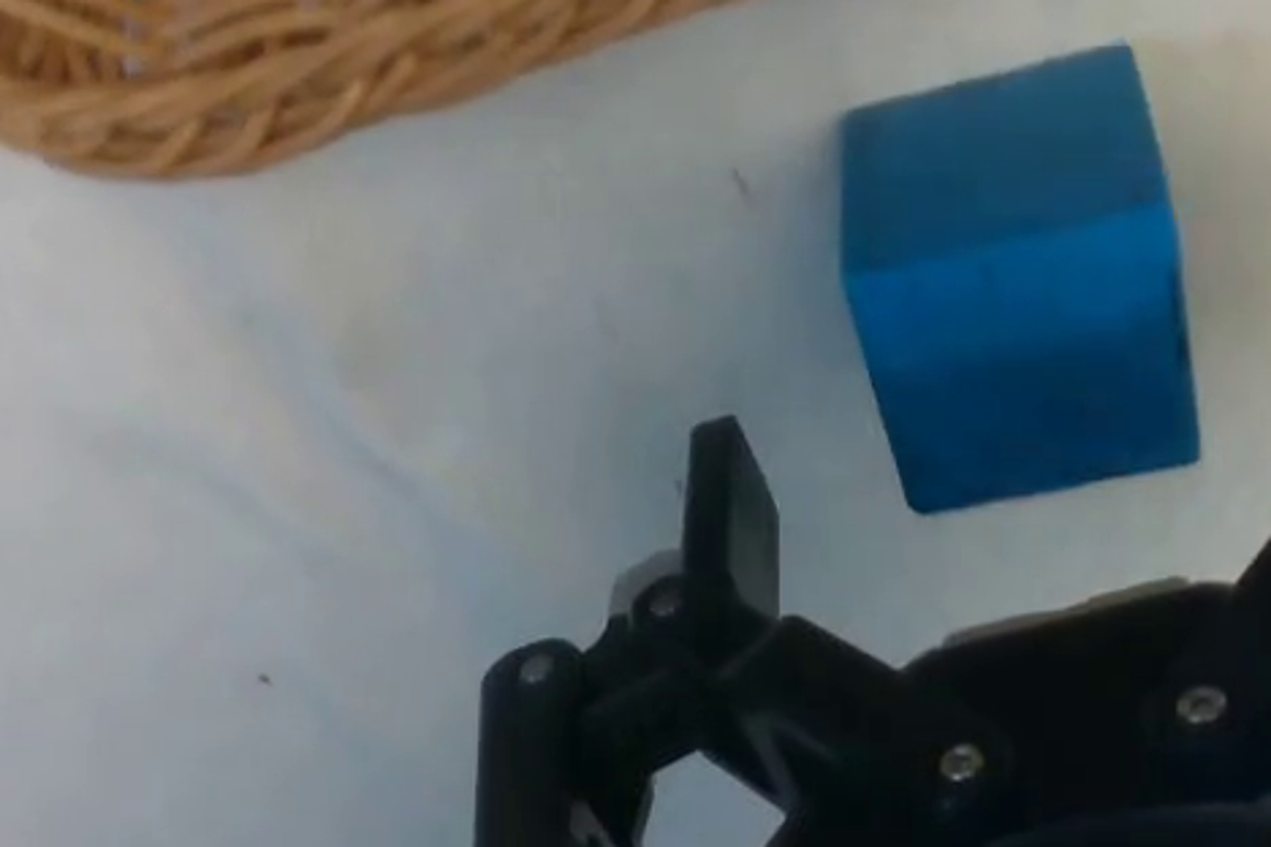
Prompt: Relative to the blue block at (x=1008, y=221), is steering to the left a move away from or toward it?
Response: away from

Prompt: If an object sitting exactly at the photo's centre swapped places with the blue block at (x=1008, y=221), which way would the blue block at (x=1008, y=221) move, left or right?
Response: left

